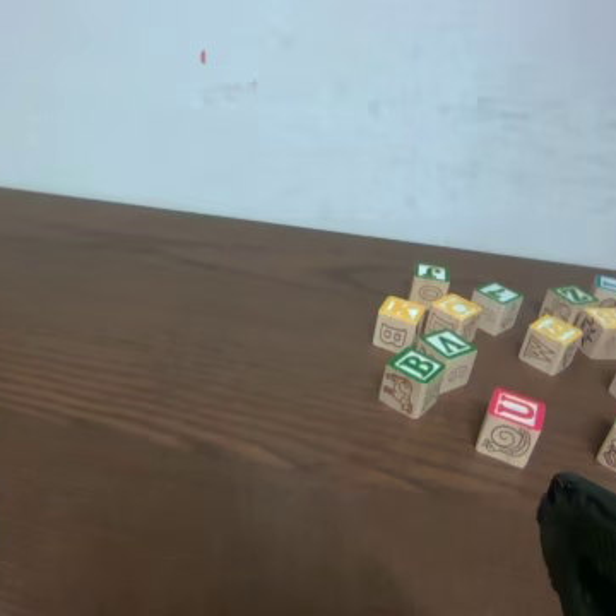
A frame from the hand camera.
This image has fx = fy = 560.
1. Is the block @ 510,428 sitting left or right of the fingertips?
right
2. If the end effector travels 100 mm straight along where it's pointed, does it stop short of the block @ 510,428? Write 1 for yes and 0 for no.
1
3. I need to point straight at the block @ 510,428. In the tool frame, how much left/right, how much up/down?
right: 145 mm; down: 133 mm
